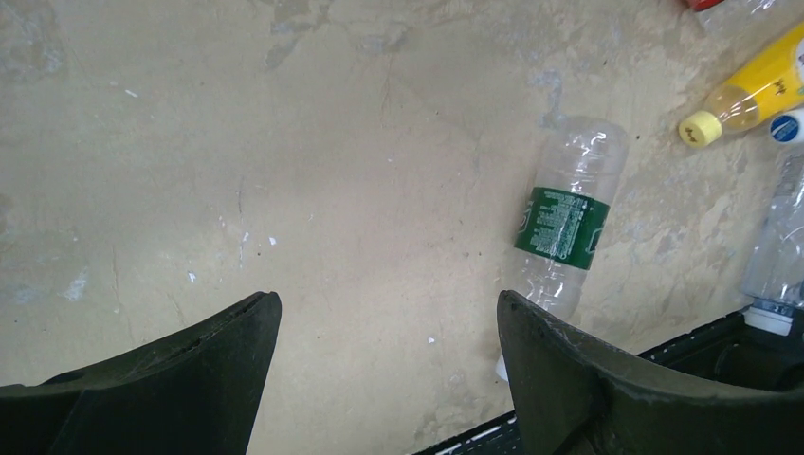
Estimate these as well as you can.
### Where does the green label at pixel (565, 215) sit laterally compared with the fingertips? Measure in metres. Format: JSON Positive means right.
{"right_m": 0.129}

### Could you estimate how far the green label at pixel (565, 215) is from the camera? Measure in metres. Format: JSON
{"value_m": 0.315}

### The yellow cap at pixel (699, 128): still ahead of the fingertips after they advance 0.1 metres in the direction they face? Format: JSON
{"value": true}

